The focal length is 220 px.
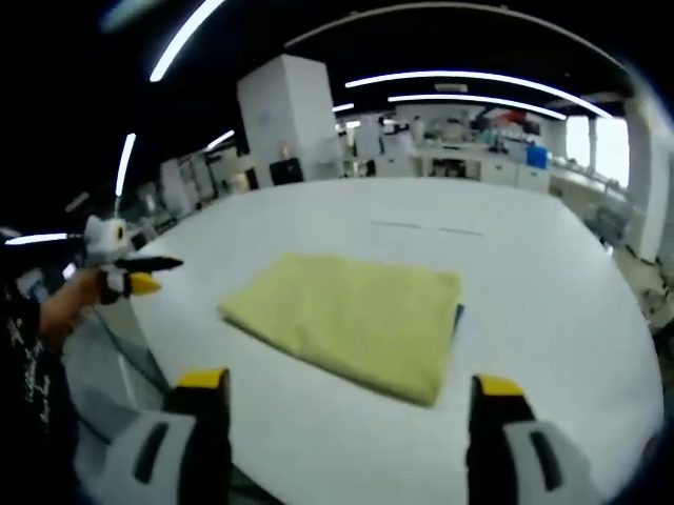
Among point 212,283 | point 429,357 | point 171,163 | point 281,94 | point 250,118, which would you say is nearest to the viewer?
point 429,357

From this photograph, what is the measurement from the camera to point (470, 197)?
2.231 feet

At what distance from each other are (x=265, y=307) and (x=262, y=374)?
13.0 centimetres

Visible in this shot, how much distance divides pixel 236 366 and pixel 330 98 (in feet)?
11.835

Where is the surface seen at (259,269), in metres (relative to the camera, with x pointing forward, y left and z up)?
(0.471, 0.194, 0.006)

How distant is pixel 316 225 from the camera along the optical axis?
63.0cm

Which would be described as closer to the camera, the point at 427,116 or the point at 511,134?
the point at 511,134

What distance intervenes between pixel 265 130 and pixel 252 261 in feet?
9.025

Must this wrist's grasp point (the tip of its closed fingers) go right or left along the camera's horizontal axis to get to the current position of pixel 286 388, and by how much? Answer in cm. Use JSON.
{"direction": "left", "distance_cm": 8.0}

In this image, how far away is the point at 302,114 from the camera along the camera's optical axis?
226.2 cm

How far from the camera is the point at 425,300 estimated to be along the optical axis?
302 mm

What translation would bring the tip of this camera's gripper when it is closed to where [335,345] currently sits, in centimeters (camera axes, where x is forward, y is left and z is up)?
(14.2, 2.5, -3.7)

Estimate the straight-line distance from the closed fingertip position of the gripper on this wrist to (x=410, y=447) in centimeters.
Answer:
11.9

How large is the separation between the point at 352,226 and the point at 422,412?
0.484 meters

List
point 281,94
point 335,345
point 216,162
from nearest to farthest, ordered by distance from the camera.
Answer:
point 335,345 → point 281,94 → point 216,162

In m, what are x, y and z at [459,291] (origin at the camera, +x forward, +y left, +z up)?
(0.307, -0.173, -0.030)

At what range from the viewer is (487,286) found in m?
0.308

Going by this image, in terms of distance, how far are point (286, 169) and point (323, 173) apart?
60.3cm

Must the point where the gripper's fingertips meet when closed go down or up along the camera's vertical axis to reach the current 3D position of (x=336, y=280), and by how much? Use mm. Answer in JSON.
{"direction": "up", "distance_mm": 42}

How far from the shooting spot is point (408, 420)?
6.92 inches

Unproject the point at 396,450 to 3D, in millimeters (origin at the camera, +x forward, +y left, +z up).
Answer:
(151, -46, -164)

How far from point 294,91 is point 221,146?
152.54 inches

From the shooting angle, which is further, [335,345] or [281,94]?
[281,94]

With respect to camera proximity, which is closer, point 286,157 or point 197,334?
point 197,334

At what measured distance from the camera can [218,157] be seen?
4.683 meters

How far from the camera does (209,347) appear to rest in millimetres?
290

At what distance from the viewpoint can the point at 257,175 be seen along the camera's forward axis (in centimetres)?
280.6
